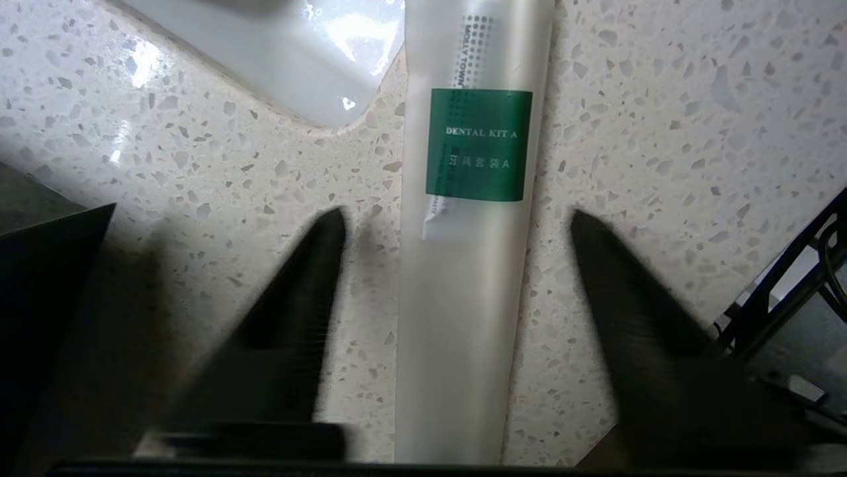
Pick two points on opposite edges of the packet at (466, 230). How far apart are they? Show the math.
Physical size ~ 3.6 cm
Edge pixels: (400, 229), (528, 232)
Apparent size = sqrt((528 - 400)**2 + (232 - 229)**2) = 128 px
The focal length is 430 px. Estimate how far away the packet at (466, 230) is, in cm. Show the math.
Depth = focal length * physical size / apparent size = 430 * 3.6 / 128 = 12.1 cm
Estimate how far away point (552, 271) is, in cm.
13.3
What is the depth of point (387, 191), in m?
0.131
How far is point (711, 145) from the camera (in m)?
0.120
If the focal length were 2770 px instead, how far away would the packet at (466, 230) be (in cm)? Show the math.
Depth = focal length * physical size / apparent size = 2770 * 3.6 / 128 = 77.9 cm
